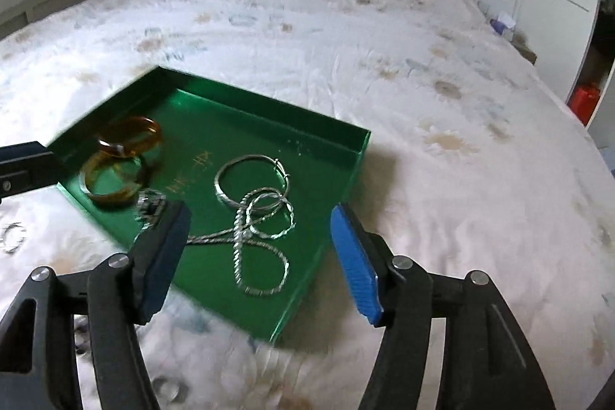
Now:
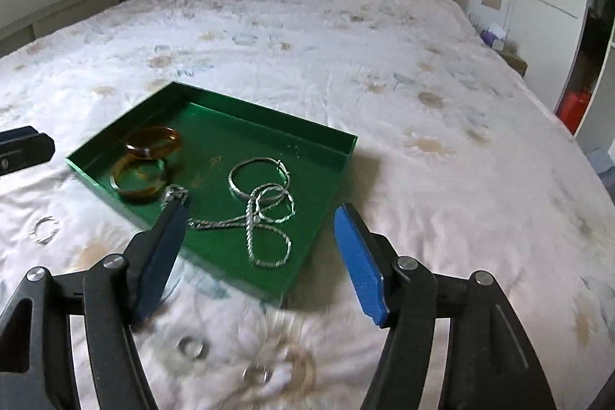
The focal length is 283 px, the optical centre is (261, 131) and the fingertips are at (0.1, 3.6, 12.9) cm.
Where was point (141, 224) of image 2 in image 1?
[110, 236]
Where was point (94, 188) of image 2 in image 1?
[65, 191]
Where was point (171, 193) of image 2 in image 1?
[146, 200]
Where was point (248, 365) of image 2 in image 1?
out of view
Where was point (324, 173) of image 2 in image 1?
[330, 174]
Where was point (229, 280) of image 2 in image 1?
[212, 309]
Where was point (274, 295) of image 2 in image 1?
[266, 330]
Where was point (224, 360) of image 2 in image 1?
[204, 406]
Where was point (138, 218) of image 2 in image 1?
[106, 229]
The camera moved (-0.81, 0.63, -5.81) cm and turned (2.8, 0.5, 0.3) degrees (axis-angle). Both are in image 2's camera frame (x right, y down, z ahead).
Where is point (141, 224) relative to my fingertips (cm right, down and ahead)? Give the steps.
Same point in image 1: (110, 236)
Lens distortion: too large to triangulate
Depth ≈ 24.4 cm
Right of the camera ≈ -11.5 cm
Down from the camera ≈ 8.9 cm
From the fingertips = (right, down, depth) - fingertips = (-11.5, 8.9, 24.4) - (0.1, 3.6, 12.9) = (-11.6, 5.3, 11.5) cm
Would closing now pinch that exact spot? no
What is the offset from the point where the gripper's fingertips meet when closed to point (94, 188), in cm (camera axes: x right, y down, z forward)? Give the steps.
Same point in image 1: (65, 191)
Lens distortion: too large to triangulate
Depth ≈ 27.3 cm
Right of the camera ≈ -18.6 cm
Down from the camera ≈ 6.4 cm
From the fingertips = (right, down, depth) - fingertips = (-18.6, 6.4, 27.3) - (0.1, 3.6, 12.9) = (-18.7, 2.8, 14.4) cm
Would closing now pinch that exact spot? no
